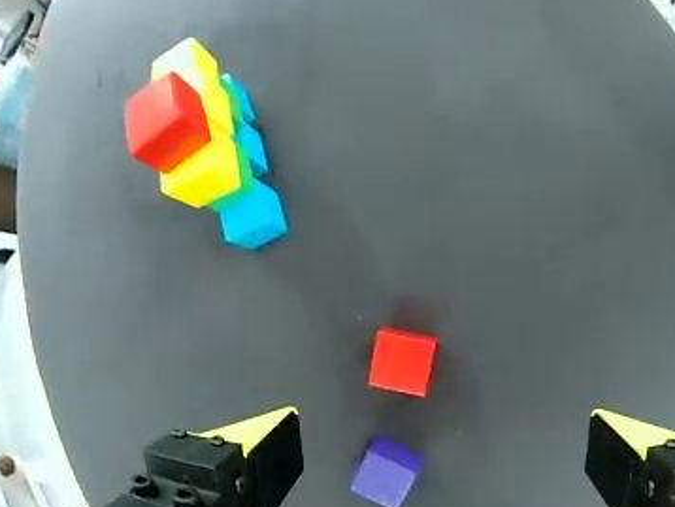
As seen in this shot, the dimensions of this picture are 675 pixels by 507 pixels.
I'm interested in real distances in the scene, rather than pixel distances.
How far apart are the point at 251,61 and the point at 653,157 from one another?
1.005 feet

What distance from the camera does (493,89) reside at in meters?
0.23

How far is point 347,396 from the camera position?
0.23 metres

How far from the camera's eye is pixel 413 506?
0.699 feet

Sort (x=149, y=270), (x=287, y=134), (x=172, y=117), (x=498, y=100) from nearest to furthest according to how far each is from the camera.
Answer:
(x=172, y=117)
(x=498, y=100)
(x=287, y=134)
(x=149, y=270)

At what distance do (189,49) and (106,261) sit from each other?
0.20m

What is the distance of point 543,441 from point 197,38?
0.42m

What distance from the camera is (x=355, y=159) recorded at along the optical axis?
0.826 ft

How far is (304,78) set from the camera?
0.27m

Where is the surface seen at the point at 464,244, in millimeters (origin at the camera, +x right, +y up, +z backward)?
(74, 6, -225)

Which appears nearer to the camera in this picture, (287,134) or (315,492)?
(315,492)

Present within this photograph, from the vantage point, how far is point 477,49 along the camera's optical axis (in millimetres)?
239

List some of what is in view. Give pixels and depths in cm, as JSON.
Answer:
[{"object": "loose red cube", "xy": [400, 360], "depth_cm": 19.9}]

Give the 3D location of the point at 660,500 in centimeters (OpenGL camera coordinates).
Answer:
(5.8, -4.9, -4.6)

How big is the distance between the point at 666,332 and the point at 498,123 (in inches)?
6.88

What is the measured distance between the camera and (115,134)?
1.071ft

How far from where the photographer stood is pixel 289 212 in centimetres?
26.0

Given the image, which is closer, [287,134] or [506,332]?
[506,332]
